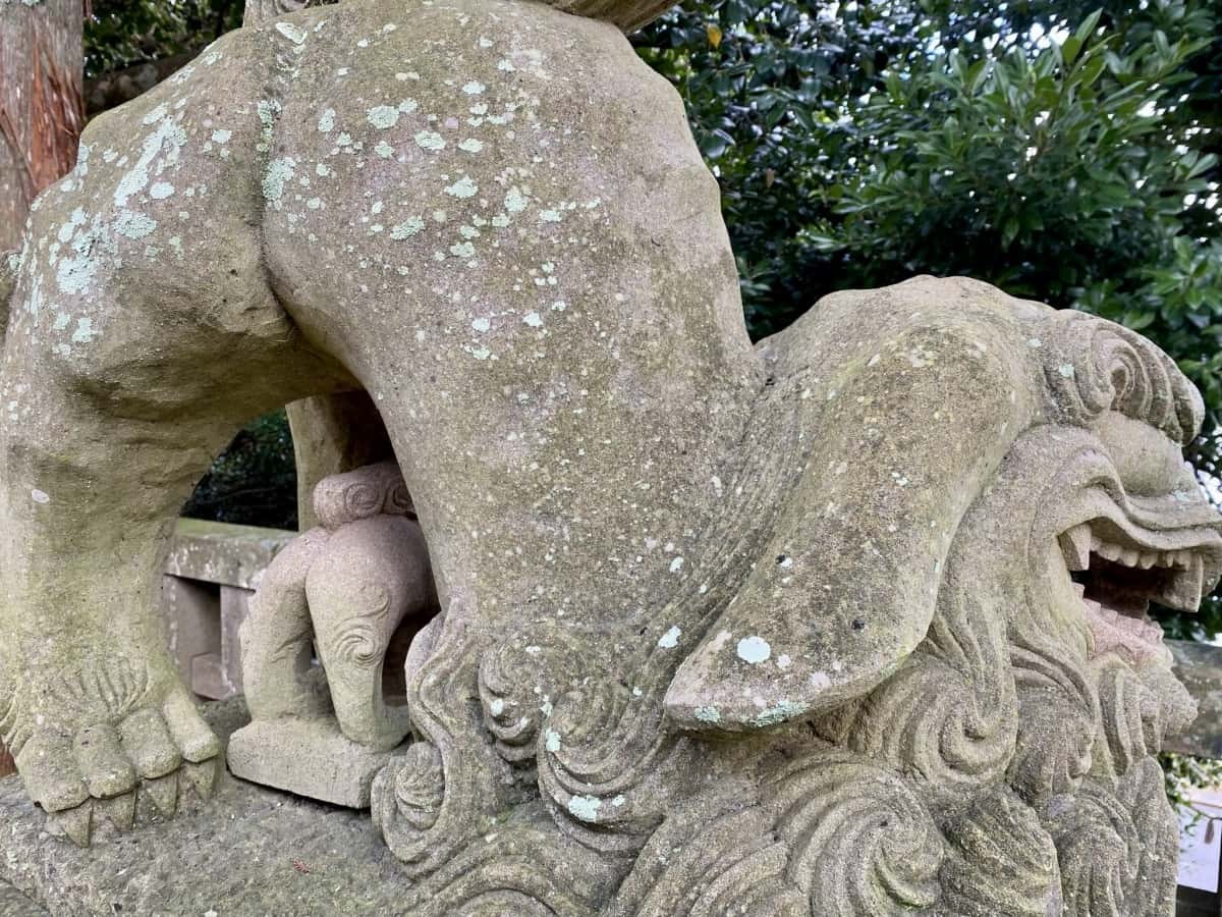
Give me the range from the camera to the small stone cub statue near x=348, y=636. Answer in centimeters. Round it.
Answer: 96 cm
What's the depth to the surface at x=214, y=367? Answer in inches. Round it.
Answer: 37 in
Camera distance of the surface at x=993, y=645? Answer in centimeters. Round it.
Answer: 80 cm
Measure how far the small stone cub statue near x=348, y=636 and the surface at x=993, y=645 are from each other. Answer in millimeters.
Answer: 518 mm
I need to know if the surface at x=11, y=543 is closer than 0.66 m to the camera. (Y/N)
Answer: N
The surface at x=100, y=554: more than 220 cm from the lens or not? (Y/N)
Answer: N
